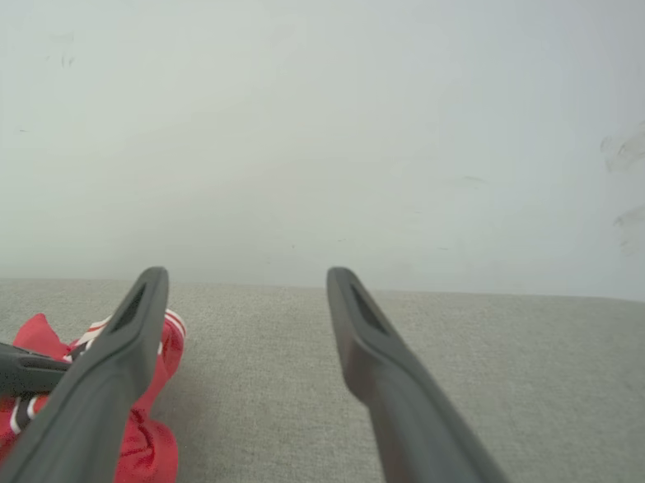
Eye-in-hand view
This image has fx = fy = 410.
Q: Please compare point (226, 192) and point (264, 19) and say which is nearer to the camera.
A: Point (264, 19)
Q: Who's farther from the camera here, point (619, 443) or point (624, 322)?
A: Point (624, 322)
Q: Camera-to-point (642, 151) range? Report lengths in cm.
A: 55.6cm
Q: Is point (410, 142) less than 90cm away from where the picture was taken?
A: Yes
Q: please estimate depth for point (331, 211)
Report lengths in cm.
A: 58.8cm
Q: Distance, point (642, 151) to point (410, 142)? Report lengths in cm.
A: 27.4cm
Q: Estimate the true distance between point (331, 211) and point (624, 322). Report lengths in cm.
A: 33.6cm
